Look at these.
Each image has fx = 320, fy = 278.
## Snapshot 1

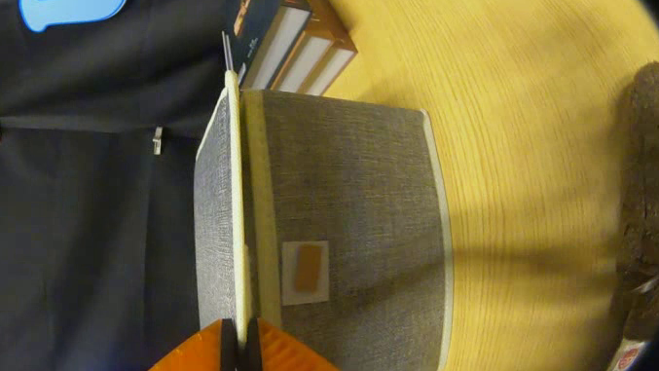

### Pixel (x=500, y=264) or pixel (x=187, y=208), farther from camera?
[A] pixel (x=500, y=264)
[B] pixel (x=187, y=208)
B

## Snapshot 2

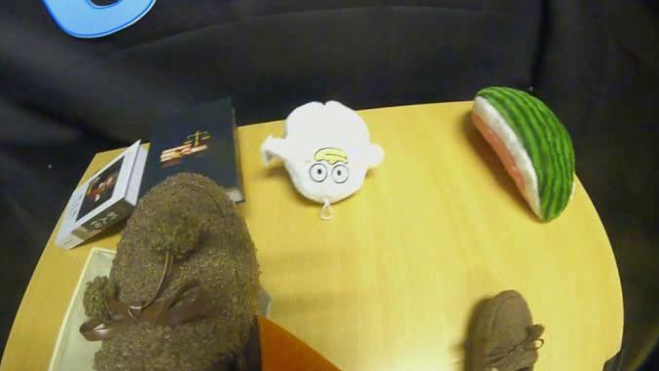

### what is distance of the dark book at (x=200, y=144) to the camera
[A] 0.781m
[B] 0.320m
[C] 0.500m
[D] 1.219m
C

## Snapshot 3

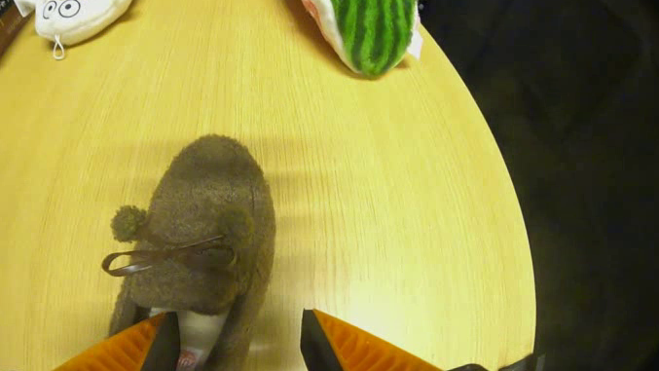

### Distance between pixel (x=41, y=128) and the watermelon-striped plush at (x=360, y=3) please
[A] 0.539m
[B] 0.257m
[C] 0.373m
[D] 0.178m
C

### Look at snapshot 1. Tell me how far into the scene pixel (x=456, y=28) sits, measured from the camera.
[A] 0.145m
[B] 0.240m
B

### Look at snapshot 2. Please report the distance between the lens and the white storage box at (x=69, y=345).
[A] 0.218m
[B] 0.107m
A

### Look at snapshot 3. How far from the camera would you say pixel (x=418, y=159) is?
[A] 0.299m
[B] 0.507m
A

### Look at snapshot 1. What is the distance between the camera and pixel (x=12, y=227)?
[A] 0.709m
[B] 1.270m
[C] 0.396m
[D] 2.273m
A

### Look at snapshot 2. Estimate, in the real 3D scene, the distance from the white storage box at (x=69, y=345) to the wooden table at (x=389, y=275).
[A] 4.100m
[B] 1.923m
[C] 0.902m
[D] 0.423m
D

